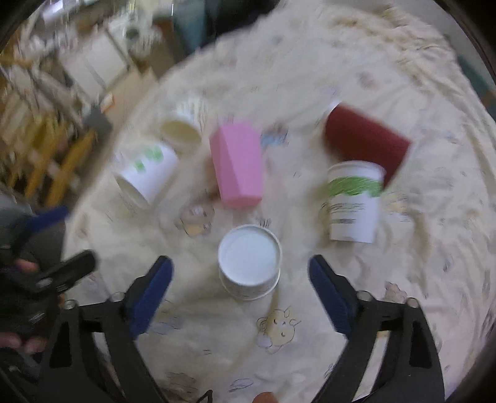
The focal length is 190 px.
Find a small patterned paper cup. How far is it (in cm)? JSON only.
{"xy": [250, 262], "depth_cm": 15.0}
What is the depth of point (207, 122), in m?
0.302
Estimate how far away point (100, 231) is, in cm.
22.8
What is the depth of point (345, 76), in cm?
30.0
